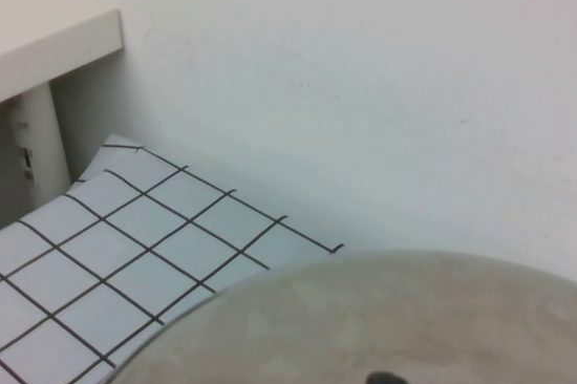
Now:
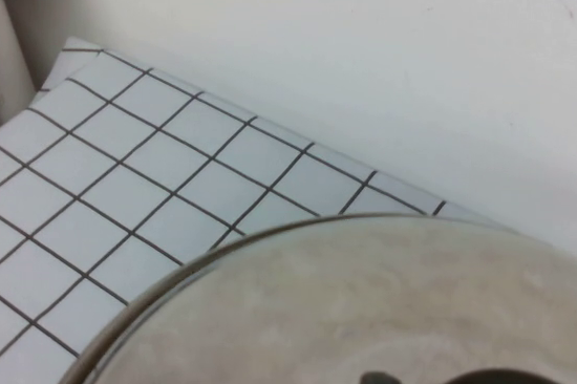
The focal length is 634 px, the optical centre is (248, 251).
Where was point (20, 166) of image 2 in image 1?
[50, 247]
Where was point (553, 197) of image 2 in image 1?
out of view
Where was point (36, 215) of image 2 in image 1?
[61, 295]
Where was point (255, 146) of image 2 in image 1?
[284, 243]
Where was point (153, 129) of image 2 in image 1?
[184, 221]
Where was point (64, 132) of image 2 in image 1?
[97, 218]
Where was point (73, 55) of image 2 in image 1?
[113, 150]
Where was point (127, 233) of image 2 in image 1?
[150, 318]
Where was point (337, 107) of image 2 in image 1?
[368, 210]
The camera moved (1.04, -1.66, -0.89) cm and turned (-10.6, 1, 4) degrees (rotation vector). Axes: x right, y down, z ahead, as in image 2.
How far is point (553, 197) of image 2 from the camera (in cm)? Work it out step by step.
Match in image 1: out of view, so can't triangulate
Depth ≈ 39.6 cm
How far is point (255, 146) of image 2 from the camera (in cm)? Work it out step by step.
Match in image 1: (284, 243)
Lens distortion: small
Corrected for the turn = (284, 243) rotated by (10.6, -1, -4) degrees = (269, 122)
Parallax in y = 122 - 146 = -24 px
Pixels from centre = 122 - 251 = -129 px
Depth = (focal length * move down - pixels from centre * move ahead) / parallax = (634 * (-1.66) - (-129) * (-0.89)) / (-24) = (-1052.44 - 114.81) / (-24) = -1167.25 / (-24) = 48.6 cm
